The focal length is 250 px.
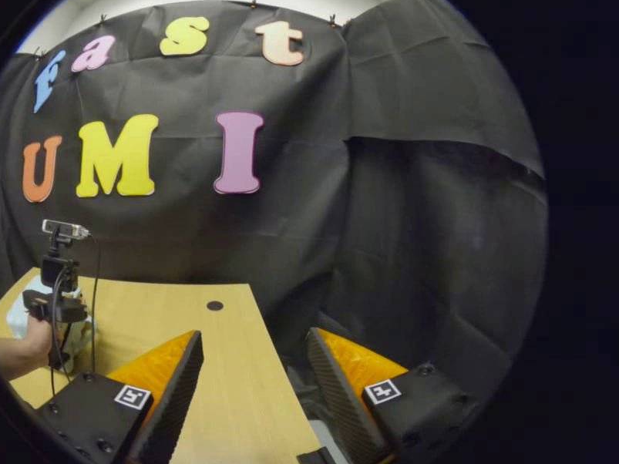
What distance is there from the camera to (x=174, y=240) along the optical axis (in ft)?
2.471

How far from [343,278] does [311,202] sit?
0.425m

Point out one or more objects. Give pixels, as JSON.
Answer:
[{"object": "suitcase", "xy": [18, 317]}]

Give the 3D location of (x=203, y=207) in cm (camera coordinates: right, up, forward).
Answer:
(-35.7, 9.4, 76.3)

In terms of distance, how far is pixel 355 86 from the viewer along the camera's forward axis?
90.9cm

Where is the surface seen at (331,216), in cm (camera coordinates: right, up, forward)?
(9.4, 7.5, 103.6)

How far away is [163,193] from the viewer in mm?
687

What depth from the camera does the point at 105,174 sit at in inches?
22.76

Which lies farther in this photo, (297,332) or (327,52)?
(297,332)

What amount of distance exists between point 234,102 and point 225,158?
0.241 meters

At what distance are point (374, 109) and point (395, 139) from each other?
0.601ft

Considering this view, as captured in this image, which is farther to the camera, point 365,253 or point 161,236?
point 365,253

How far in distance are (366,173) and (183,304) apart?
89.6 centimetres

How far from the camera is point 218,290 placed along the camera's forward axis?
822 mm

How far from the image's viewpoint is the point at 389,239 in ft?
3.002

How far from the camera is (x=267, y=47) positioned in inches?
27.58

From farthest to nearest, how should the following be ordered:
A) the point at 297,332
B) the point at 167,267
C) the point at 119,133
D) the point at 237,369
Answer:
the point at 297,332, the point at 167,267, the point at 119,133, the point at 237,369

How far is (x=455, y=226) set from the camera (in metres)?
0.701
